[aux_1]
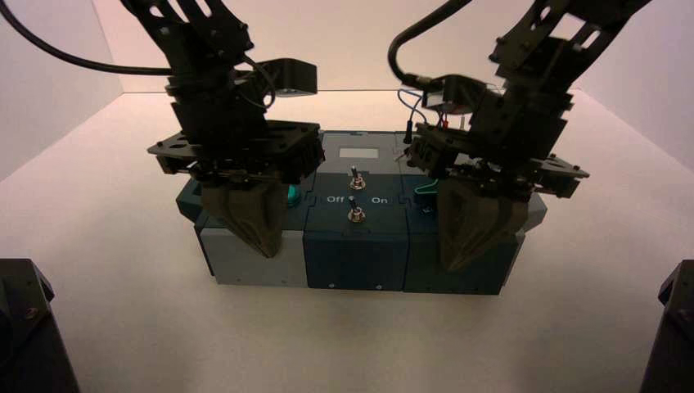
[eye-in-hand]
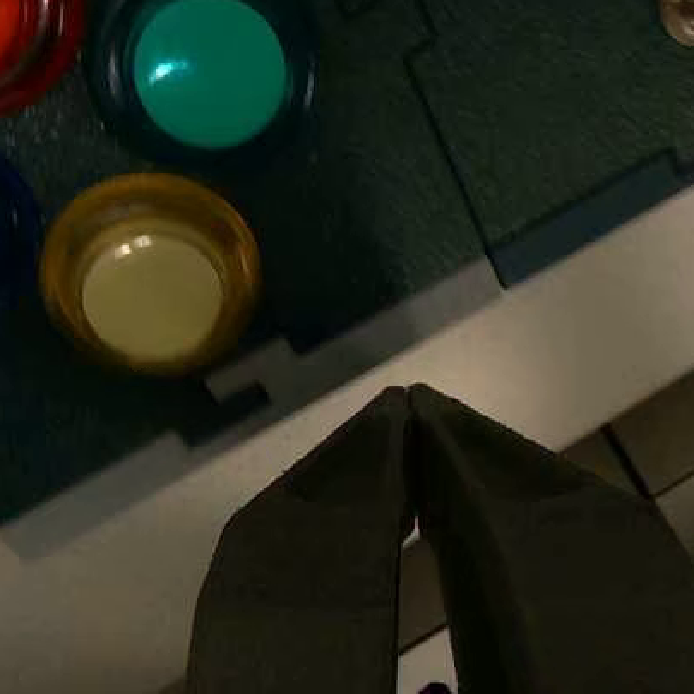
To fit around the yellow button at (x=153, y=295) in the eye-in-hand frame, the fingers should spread 3.3 cm.
